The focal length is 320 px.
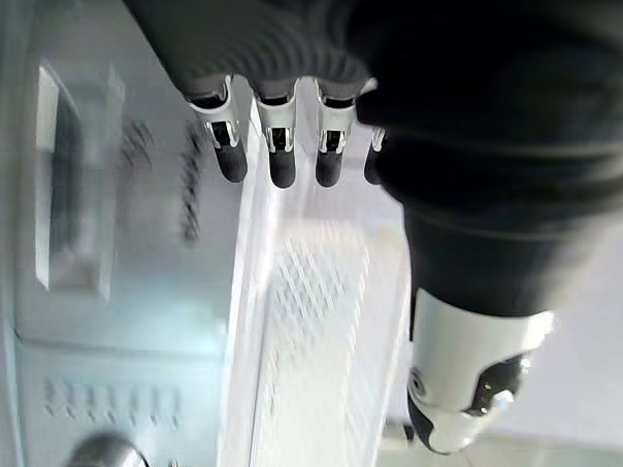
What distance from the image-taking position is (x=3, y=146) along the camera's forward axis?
208mm

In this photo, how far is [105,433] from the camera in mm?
222

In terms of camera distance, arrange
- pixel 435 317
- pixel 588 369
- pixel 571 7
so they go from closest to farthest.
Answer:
pixel 571 7 < pixel 435 317 < pixel 588 369

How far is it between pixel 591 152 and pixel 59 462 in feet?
1.108

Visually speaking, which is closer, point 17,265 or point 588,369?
point 17,265

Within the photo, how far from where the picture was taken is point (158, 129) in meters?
0.205

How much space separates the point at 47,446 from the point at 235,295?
0.178 m

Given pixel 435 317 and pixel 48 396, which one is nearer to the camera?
pixel 435 317

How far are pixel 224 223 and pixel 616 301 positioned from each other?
0.798 m

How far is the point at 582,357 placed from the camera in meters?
0.649

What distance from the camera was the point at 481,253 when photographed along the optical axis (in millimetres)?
63

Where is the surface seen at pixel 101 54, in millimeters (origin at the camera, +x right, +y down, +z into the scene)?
(-123, -106, 200)

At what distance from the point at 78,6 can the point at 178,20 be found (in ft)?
0.617

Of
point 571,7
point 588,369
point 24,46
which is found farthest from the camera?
point 588,369

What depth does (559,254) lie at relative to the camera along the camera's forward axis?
59 millimetres

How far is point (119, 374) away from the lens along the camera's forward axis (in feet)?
0.722

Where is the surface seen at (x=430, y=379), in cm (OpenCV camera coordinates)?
(3.5, 4.3, 9.0)

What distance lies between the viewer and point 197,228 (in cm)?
21.2

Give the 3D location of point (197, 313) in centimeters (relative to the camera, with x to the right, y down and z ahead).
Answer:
(-7.7, 5.5, 21.7)

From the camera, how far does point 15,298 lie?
8.57 inches

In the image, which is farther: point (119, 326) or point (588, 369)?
point (588, 369)

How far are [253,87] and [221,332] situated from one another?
0.514 ft

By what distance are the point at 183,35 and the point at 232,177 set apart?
4.15 inches
